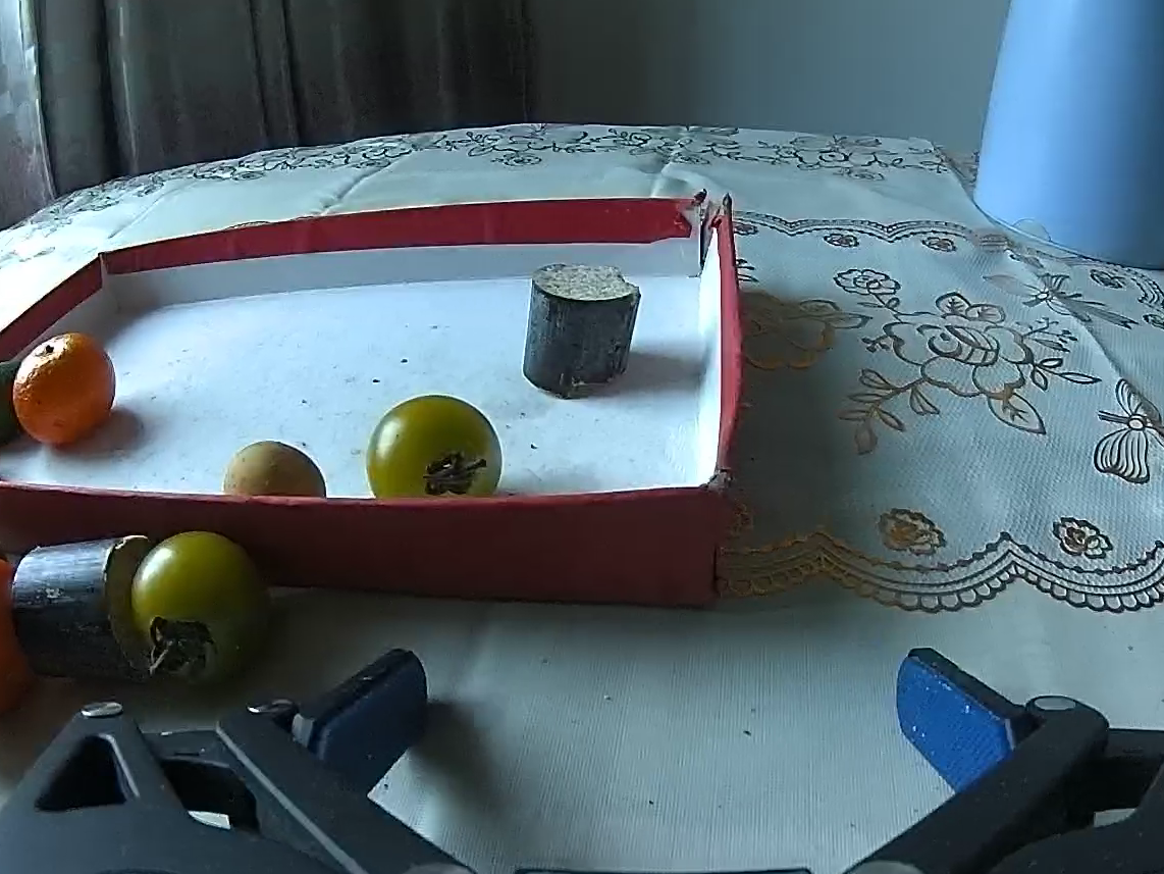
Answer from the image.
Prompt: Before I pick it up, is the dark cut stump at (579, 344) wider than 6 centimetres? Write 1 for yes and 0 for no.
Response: 0

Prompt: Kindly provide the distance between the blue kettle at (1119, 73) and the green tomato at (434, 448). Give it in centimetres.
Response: about 40.3 centimetres

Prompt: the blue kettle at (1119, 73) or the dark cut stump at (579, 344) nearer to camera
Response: the dark cut stump

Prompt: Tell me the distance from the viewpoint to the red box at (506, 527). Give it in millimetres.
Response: about 156 millimetres

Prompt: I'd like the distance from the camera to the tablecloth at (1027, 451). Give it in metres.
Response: about 0.225 metres

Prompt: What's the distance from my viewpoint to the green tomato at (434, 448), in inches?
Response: about 6.9 inches

